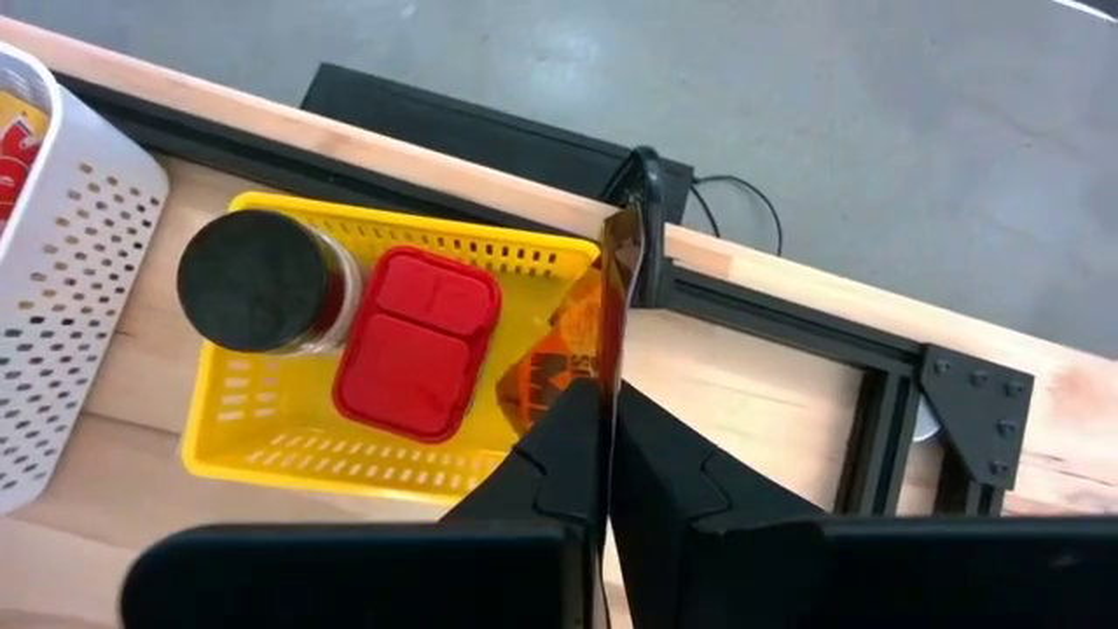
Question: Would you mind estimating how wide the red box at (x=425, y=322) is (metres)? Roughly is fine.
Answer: About 0.05 metres.

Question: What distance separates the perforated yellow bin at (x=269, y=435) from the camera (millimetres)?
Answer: Maybe 255 millimetres.

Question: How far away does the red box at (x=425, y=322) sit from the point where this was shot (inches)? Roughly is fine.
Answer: Somewhere near 8 inches.

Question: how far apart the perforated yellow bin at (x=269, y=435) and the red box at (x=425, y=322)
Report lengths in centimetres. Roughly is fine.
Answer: Best guess: 11 centimetres.

